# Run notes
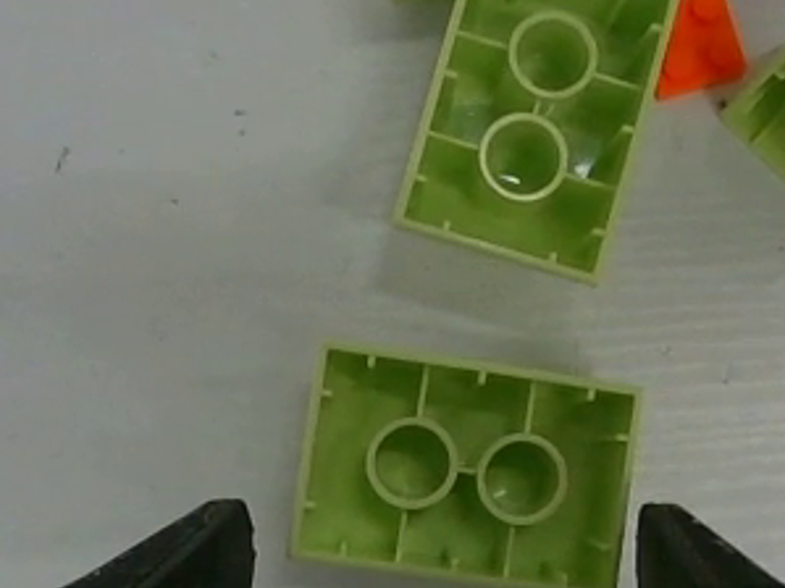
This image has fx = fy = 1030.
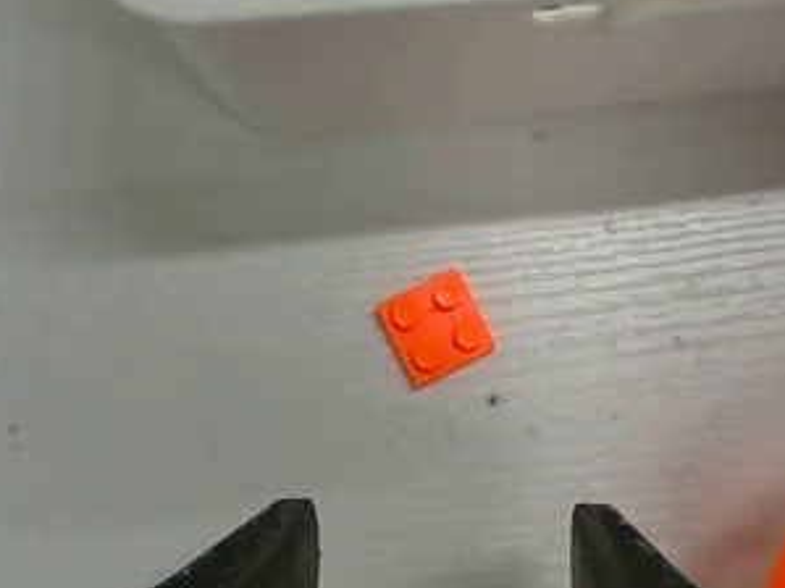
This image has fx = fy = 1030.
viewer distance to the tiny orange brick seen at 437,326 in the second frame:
0.18 m
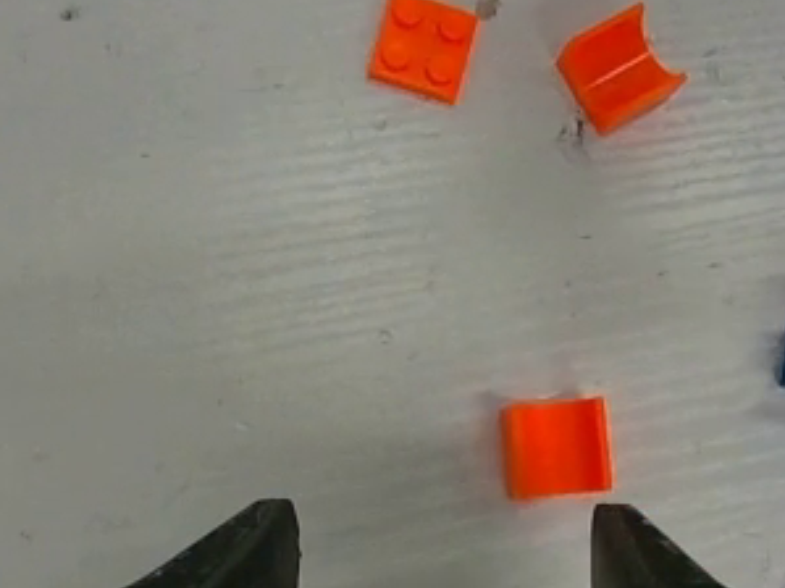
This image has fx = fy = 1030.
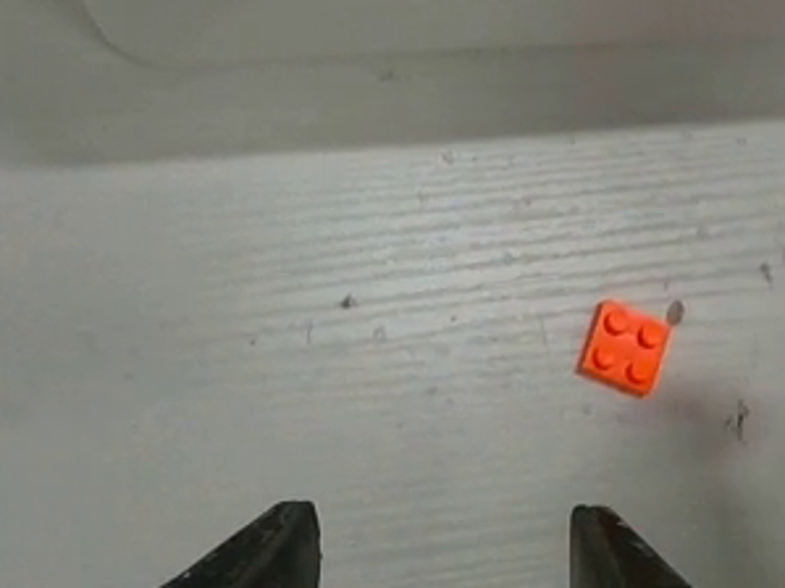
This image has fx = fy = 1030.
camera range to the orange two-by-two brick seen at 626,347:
0.22 m
